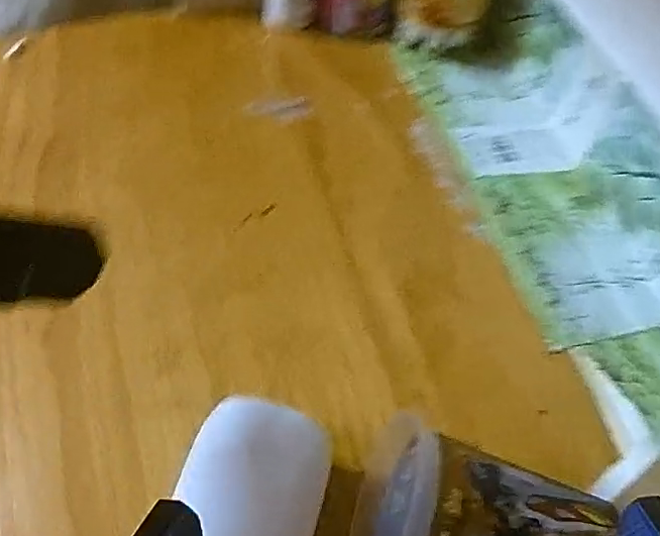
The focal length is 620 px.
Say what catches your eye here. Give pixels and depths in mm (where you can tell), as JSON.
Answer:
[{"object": "clear lid", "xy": [407, 514]}, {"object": "plain white cup", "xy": [257, 505], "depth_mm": 238}]

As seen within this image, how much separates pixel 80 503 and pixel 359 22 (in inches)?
17.90

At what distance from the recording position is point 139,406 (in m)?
0.316

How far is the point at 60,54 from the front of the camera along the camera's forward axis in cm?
50.8

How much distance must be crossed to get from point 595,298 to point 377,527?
22.1cm

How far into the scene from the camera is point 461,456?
0.777ft

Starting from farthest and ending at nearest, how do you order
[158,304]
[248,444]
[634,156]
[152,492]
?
[634,156] → [158,304] → [152,492] → [248,444]

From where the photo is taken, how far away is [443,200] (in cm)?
43.3

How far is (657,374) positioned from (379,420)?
0.188 metres

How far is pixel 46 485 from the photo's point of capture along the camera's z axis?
0.282m

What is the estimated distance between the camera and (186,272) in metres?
0.372

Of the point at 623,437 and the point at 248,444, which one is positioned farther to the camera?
the point at 623,437

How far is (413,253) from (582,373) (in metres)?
0.131

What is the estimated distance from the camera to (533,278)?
39.7 cm

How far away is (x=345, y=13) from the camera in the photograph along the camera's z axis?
0.534 metres

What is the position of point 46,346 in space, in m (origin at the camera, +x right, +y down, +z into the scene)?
(-0.164, 0.041, 0.331)

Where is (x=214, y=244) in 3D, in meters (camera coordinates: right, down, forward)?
(-0.072, -0.015, 0.387)

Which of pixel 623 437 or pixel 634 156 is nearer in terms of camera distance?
pixel 623 437
